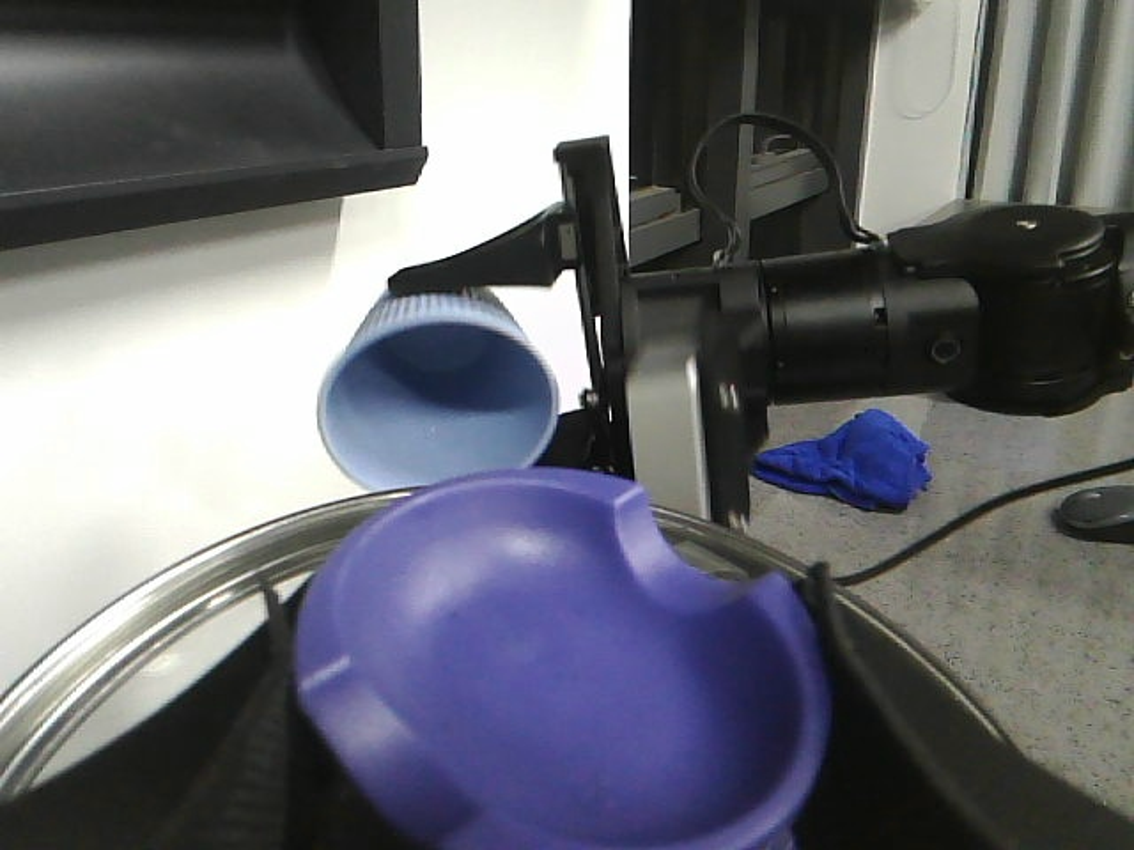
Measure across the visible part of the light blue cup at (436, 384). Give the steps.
Physical size ≈ 8.6 cm
Edge pixels: (318, 400), (548, 370)
Apparent size = √((548 - 318)² + (400 - 370)²) = 232 px
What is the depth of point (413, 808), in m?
0.09
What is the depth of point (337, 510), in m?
0.20
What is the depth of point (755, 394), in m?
0.31
